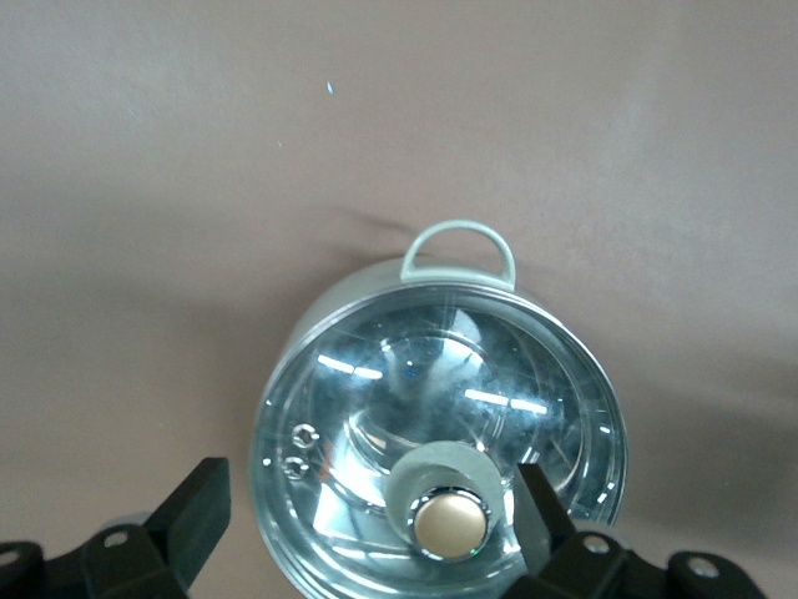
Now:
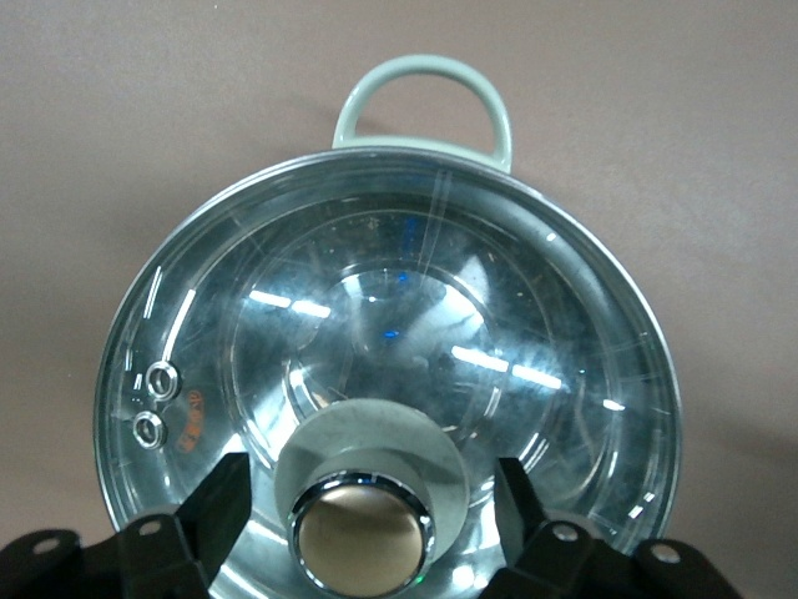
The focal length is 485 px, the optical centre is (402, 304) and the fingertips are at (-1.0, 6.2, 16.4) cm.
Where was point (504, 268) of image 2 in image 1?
[503, 334]
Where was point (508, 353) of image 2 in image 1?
[507, 391]
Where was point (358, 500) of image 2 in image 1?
[446, 502]
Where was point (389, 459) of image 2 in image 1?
[459, 477]
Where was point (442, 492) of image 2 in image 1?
[489, 493]
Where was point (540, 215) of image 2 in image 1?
[530, 314]
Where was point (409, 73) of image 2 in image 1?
[449, 230]
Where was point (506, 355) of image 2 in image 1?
[506, 392]
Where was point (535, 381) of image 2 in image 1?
[527, 409]
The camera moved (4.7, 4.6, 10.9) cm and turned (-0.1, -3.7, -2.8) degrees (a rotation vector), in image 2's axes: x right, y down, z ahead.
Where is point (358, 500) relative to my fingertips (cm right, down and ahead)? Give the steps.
Match in image 1: (446, 502)
Lens distortion: small
With the camera's turn undone = (446, 502) rotated by (0.1, 3.7, 2.8) degrees = (468, 505)
Shift in x = 468 - 358 = 110 px
Pixels from centre = 468 - 402 = 66 px
Depth = (focal length * move right - pixels from centre * move ahead) / shift = (485 * 4.7 - 66 * 10.9) / 110 = (2279.5 - 719.4) / 110 = 1560.1 / 110 = 14.2 cm
Right of the camera = (x - centre x) * depth / focal length = (358 - 402) * 14.2 / 485 = -1.3 cm
Down from the camera = (y - centre y) * depth / focal length = (500 - 304) * 14.2 / 485 = 5.7 cm
From the fingertips = (right, down, depth) - fingertips = (-1.3, 5.7, 14.2) - (-1.0, 6.2, 16.4) = (-0.3, -0.5, -2.2) cm
Would closing now pinch that exact spot? yes
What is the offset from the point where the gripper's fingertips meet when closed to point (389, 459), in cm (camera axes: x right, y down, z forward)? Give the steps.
Match in image 1: (459, 477)
Lens distortion: small
With the camera's turn undone = (459, 477) rotated by (0.1, 3.7, 2.8) degrees = (482, 481)
Shift in x = 482 - 389 = 93 px
Pixels from centre = 482 - 402 = 80 px
Depth = (focal length * move right - pixels from centre * move ahead) / shift = (485 * 4.7 - 80 * 10.9) / 93 = (2279.5 - 872) / 93 = 1407.5 / 93 = 15.1 cm
Right of the camera = (x - centre x) * depth / focal length = (389 - 402) * 15.1 / 485 = -0.4 cm
Down from the camera = (y - centre y) * depth / focal length = (459 - 304) * 15.1 / 485 = 4.8 cm
From the fingertips = (right, down, depth) - fingertips = (-0.4, 4.8, 15.1) - (-1.0, 6.2, 16.4) = (0.6, -1.4, -1.3) cm
Would closing now pinch that exact spot? maybe
